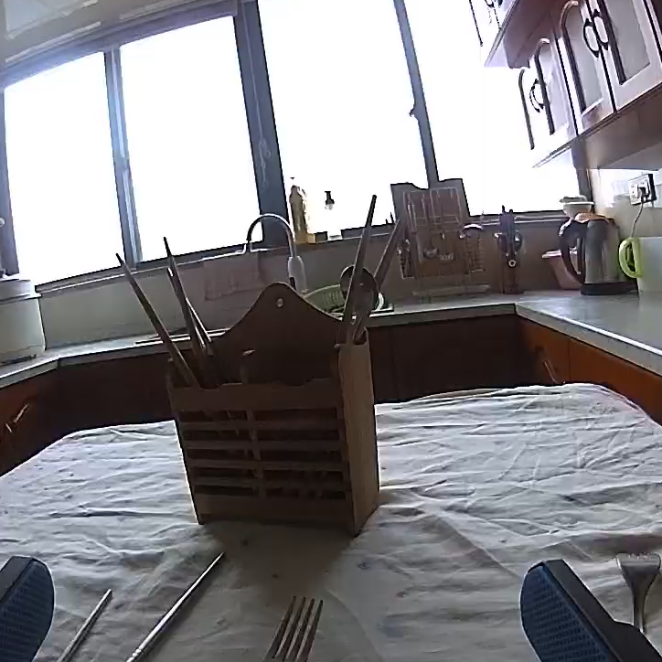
The real-world width of the wooden slatted utensil holder is close to 0.156 m.
Comparing the wooden slatted utensil holder and the fork seen at <289, 650>, the smaller distance from the camera belongs to the fork.
A string stretched from the fork seen at <289, 650> to the wooden slatted utensil holder seen at <279, 444> would measure 0.169 m.
